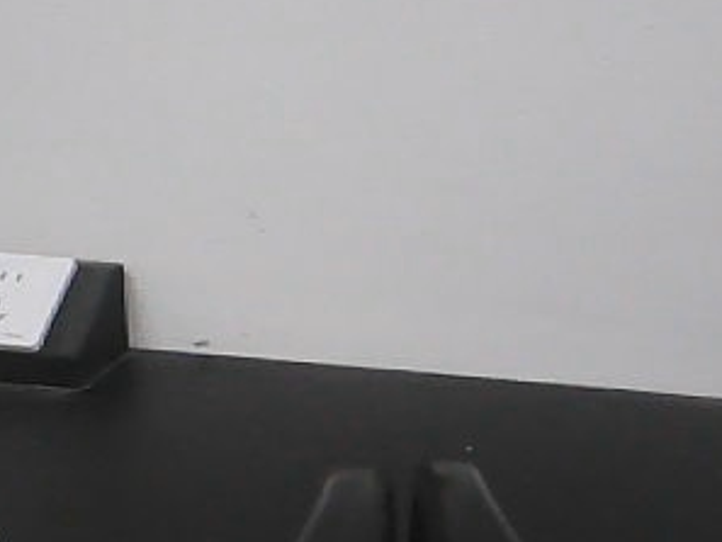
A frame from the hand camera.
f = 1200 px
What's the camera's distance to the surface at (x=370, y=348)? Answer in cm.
approx. 91.4 cm
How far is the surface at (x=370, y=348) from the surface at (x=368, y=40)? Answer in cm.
approx. 23.3 cm
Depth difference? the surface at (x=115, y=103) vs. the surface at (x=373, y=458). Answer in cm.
approx. 13.2 cm
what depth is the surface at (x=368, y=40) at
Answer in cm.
approx. 84.1 cm
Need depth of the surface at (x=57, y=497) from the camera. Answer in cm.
approx. 70.6 cm
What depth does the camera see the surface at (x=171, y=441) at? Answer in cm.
approx. 77.9 cm
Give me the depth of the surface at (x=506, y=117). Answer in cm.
approx. 83.9 cm
